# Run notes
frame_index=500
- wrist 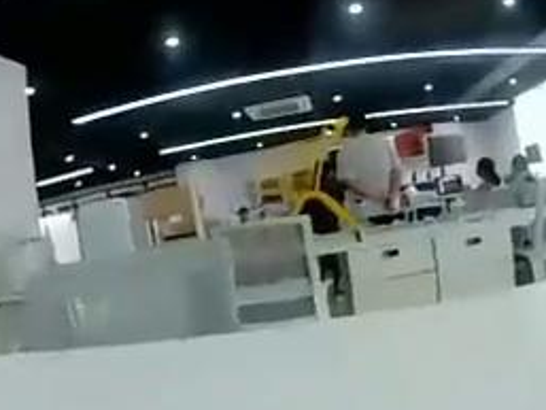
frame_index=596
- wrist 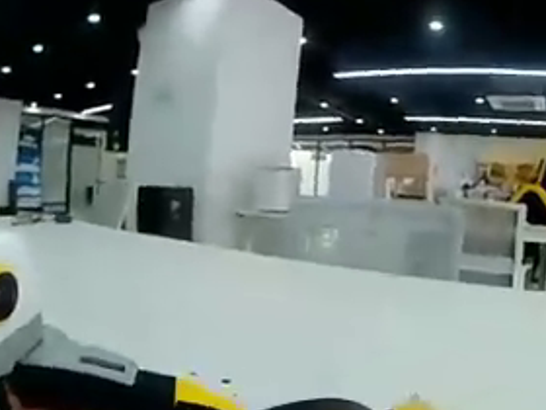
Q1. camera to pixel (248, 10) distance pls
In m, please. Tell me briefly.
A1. It's 3.01 meters away.

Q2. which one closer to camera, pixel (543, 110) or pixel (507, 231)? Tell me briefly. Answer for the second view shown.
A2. That would be pixel (507, 231).

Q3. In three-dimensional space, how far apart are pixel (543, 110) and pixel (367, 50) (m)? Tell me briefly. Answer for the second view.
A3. 2.44 meters

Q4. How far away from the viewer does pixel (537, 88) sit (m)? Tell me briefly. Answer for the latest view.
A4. 4.31 meters, roughly.

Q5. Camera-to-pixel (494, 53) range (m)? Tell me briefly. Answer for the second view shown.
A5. It's about 4.10 meters away.

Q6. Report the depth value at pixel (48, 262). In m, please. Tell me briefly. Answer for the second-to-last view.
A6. I'd estimate 2.31 meters.

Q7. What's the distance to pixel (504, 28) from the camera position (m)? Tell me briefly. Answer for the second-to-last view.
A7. Its depth is about 4.43 meters.

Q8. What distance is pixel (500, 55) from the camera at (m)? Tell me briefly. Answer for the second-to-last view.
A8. Its depth is about 4.99 meters.

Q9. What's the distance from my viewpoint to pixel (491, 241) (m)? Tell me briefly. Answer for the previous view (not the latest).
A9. 1.96 meters.

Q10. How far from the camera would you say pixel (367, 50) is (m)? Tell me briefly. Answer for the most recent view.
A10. Pixel (367, 50) sits about 4.72 meters away.

